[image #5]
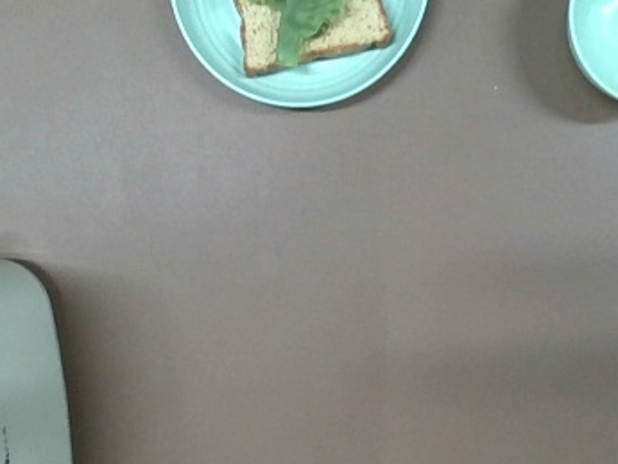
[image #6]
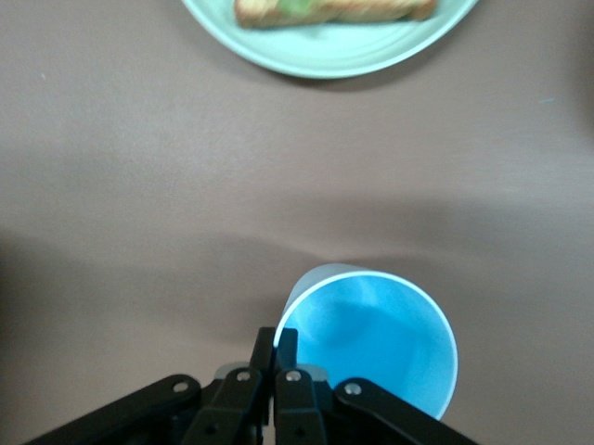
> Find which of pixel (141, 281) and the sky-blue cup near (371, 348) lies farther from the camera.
Pixel (141, 281)
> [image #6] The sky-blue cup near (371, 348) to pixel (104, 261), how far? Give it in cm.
Around 19.0 cm
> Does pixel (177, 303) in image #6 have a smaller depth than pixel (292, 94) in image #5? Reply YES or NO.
YES
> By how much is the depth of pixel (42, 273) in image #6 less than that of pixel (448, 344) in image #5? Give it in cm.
31.5 cm
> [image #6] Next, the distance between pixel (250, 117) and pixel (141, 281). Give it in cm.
Around 13.7 cm
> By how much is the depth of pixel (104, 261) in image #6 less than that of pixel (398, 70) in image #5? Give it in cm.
31.0 cm
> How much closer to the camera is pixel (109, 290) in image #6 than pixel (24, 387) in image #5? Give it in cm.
25.7 cm
